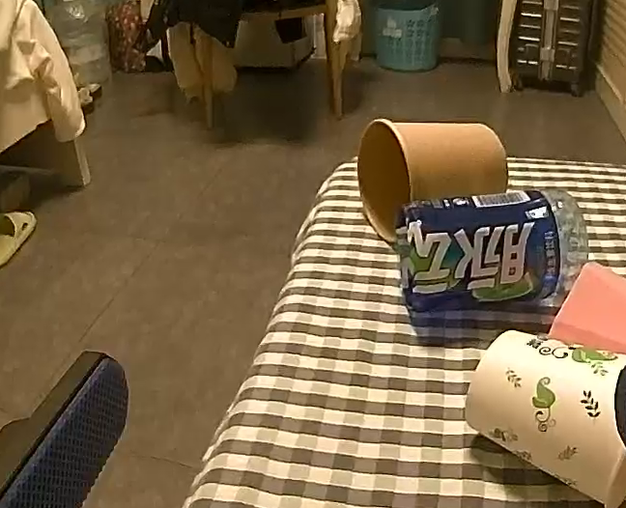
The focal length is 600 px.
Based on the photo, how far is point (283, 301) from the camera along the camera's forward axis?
38.1 cm

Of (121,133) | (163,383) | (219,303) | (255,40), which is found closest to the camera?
(163,383)

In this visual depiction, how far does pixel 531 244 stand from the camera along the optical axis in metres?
0.33

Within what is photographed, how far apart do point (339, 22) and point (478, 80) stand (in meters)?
0.83

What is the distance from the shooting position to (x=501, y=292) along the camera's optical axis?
0.34 meters

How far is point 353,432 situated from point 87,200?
4.886 ft

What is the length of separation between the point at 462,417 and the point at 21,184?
5.361 feet

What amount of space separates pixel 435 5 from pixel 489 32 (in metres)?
0.29

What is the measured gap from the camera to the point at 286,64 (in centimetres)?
241.7

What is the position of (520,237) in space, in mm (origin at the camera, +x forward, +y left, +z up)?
(324, -117, 8)

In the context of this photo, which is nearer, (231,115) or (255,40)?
(231,115)

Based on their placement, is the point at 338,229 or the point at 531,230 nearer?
the point at 531,230

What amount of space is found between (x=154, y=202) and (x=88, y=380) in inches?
60.85

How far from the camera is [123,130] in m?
2.05

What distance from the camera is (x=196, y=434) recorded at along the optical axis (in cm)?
92.1

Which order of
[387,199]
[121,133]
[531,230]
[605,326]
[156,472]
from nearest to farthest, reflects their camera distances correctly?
1. [605,326]
2. [531,230]
3. [387,199]
4. [156,472]
5. [121,133]

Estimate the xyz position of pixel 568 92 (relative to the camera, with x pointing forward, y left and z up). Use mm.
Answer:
(2217, -1045, 653)

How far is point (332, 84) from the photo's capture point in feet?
6.46

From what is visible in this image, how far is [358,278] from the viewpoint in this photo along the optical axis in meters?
0.40

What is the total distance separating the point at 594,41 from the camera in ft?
7.35

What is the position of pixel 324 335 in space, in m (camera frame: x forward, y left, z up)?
(0.349, -0.006, -0.048)

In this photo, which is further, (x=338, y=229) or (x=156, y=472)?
(x=156, y=472)

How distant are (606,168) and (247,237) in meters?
1.00
